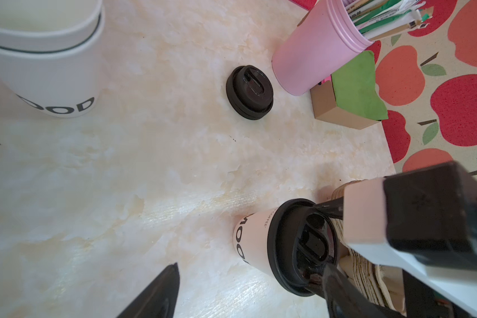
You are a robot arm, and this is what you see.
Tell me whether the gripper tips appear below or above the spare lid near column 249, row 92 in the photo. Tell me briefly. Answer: The gripper tips appear below the spare lid near column 249, row 92 in the photo.
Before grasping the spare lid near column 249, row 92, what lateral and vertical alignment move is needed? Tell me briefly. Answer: About 3 millimetres to the left and 48 millimetres up.
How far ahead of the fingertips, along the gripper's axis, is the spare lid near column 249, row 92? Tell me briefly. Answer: About 262 millimetres.
